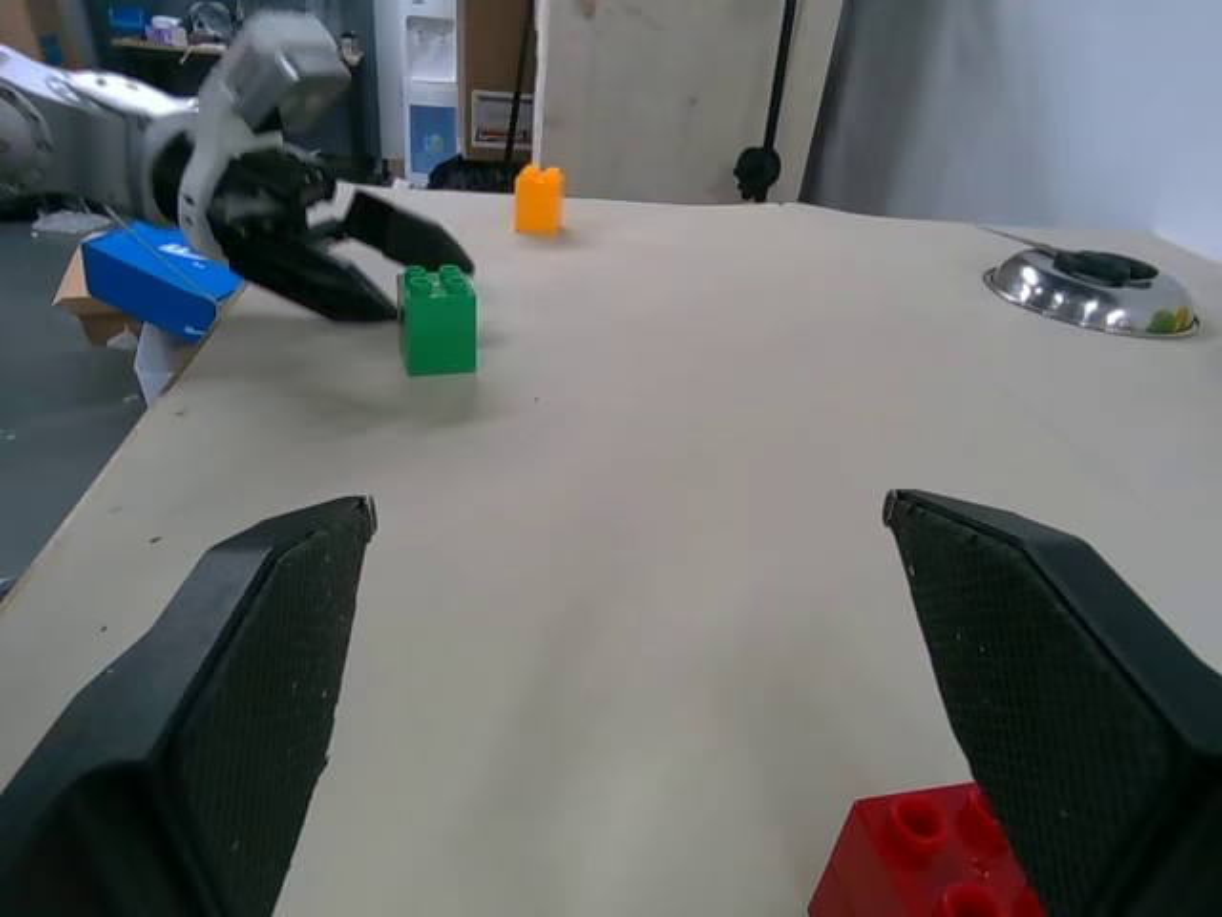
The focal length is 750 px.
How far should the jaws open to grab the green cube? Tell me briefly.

Around 3.3 cm, I'd say.

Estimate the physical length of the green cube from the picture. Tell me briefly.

4.8 cm, roughly.

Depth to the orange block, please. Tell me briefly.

Looks like 54.1 cm.

